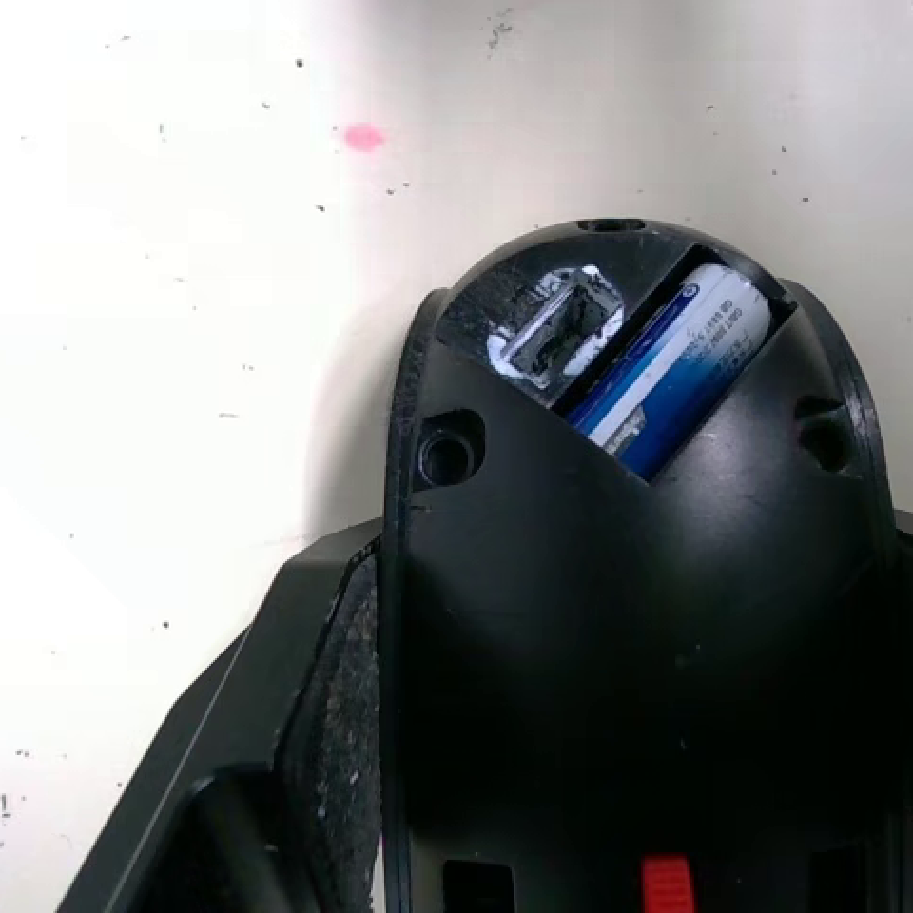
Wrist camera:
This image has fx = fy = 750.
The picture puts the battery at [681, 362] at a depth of 3 inches.
